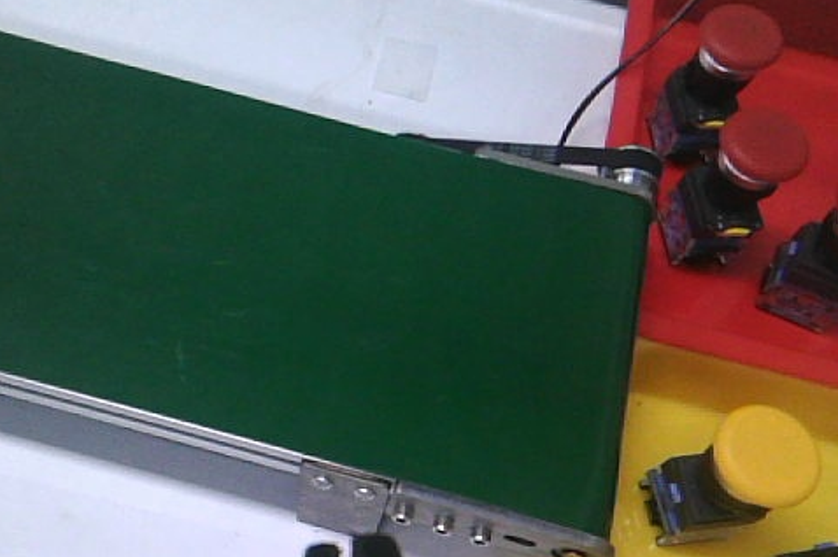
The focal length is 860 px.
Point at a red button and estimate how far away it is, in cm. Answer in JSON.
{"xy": [740, 37], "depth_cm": 39.5}
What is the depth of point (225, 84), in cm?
46.3
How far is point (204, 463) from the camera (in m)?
0.371
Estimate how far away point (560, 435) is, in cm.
31.3
